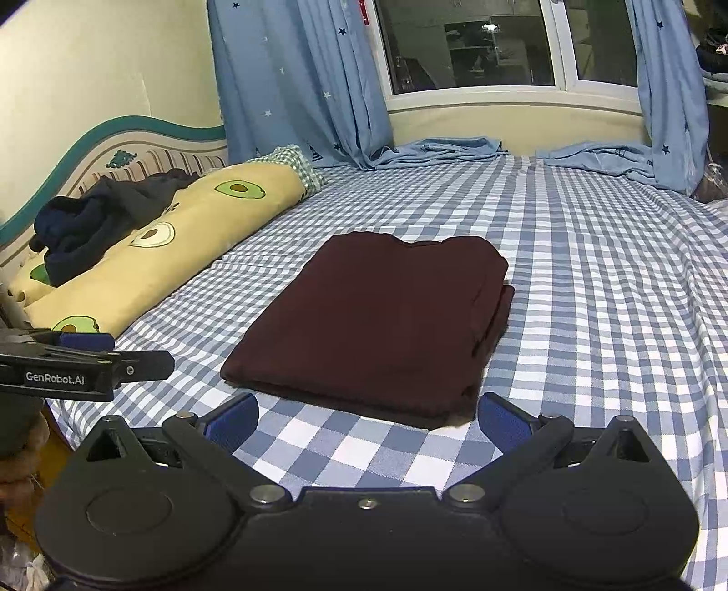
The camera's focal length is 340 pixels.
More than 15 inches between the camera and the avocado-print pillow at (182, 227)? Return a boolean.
true
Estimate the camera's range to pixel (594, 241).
~49.1 centimeters
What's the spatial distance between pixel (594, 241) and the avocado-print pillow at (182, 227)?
~84.7 centimeters
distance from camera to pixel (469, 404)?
~27.1 centimeters
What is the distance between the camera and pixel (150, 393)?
~37.1 centimeters
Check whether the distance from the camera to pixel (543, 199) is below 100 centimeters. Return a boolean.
true
